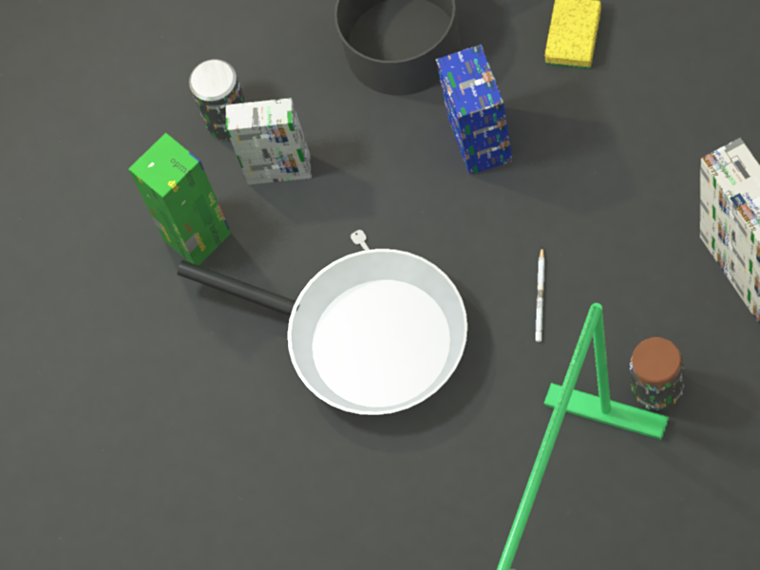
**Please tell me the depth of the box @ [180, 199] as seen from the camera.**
around 9.4 ft

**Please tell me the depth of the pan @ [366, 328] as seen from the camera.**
around 9.7 ft

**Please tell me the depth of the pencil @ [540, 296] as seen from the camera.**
around 9.6 ft

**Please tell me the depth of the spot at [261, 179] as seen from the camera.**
around 10.0 ft

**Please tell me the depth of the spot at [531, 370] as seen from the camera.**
around 9.5 ft

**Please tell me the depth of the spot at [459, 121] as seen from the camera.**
around 9.5 ft

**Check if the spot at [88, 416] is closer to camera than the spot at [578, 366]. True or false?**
false

